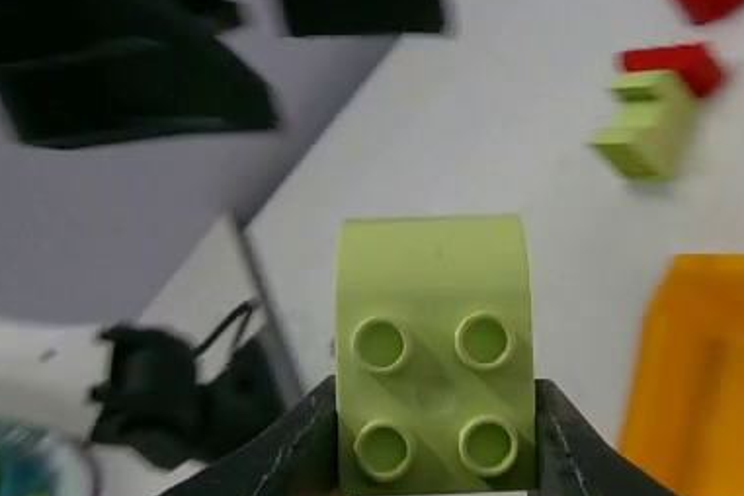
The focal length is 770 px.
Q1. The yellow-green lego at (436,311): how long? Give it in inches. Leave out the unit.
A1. 1.8

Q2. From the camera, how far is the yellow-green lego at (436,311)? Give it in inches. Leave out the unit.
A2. 4.9

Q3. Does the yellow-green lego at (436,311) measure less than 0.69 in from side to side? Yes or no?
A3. no

